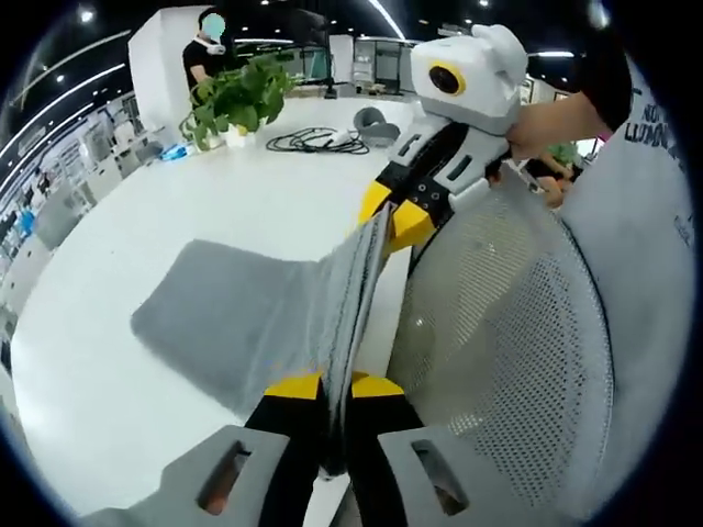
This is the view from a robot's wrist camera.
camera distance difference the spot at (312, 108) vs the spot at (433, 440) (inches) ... 40.2
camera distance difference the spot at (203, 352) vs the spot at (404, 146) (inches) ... 1.9
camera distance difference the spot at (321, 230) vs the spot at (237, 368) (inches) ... 5.8
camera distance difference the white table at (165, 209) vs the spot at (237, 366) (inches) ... 8.4
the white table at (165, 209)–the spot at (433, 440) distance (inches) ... 24.2
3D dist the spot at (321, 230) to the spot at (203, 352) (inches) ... 9.5
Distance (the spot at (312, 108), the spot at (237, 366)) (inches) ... 51.8
